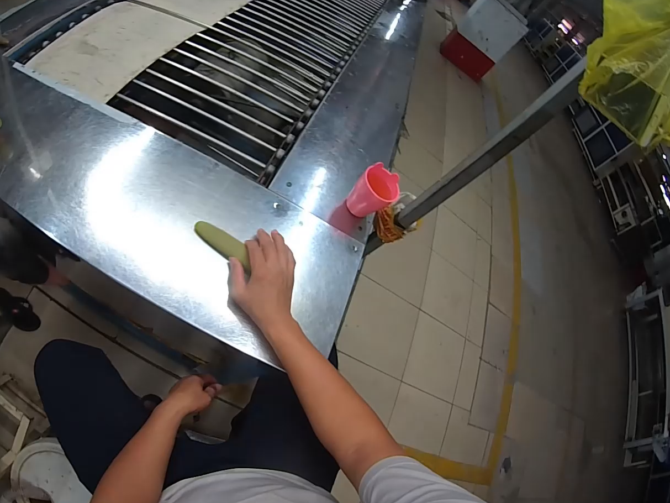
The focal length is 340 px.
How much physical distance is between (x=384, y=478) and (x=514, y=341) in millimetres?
2090

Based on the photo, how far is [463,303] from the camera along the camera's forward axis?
190.4 centimetres

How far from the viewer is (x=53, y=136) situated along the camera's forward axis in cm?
46.4

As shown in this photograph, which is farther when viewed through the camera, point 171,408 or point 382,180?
point 382,180

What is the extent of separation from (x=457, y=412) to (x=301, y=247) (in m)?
1.514

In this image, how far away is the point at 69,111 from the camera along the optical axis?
0.494 metres

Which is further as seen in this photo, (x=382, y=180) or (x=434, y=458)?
(x=434, y=458)

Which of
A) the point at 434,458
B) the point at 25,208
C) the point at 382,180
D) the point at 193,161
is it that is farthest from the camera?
the point at 434,458

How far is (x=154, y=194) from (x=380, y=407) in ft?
4.329

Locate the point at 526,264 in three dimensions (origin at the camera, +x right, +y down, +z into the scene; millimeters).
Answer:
(1541, 105, 2400)

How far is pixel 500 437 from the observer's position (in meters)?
1.724

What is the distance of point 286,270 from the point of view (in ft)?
1.752

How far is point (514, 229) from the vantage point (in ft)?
8.267

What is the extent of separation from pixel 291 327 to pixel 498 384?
1.864 metres

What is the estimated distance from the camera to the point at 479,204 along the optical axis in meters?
2.363

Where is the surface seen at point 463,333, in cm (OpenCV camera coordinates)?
(75.7, 46.8, 182.9)

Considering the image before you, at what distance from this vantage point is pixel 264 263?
0.510 m

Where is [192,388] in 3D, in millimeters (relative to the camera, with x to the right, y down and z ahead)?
(-246, 245, 526)

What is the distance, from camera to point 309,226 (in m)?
0.653

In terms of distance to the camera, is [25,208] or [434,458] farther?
[434,458]

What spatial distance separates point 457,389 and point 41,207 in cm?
191.6

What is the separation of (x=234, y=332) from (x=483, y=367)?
1786 millimetres

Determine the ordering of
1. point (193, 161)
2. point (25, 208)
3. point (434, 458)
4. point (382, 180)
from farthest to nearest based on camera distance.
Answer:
point (434, 458), point (382, 180), point (193, 161), point (25, 208)
